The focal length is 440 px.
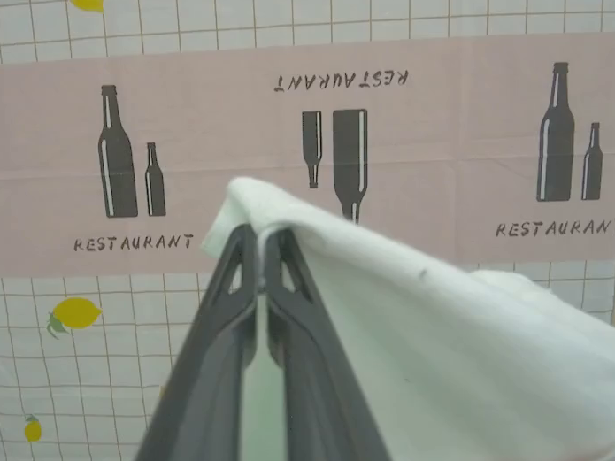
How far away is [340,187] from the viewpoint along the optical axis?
606 mm

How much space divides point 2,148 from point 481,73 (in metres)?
0.663

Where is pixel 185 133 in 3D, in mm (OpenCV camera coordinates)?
(-167, -134, 567)

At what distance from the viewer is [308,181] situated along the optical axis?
600 mm

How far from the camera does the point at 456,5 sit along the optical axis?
569 millimetres

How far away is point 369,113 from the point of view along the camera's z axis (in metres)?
0.588

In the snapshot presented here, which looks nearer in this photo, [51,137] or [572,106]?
[51,137]

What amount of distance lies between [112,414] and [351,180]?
1.695ft

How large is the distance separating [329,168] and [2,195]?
18.47 inches

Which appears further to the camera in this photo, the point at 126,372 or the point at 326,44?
the point at 126,372

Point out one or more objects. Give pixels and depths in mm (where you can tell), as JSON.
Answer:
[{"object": "royal-blue jersey garment", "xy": [475, 364]}, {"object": "fabric-covered screen", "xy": [174, 169], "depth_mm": 576}]

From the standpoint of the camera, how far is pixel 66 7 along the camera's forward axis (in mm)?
511

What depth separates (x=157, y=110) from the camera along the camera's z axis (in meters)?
0.555

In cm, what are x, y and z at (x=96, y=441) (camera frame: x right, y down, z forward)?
(-33.9, 34.1, 66.4)

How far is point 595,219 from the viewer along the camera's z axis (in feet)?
2.140

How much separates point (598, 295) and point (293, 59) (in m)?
0.548

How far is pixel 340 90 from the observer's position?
577 millimetres

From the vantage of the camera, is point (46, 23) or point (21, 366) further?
point (21, 366)
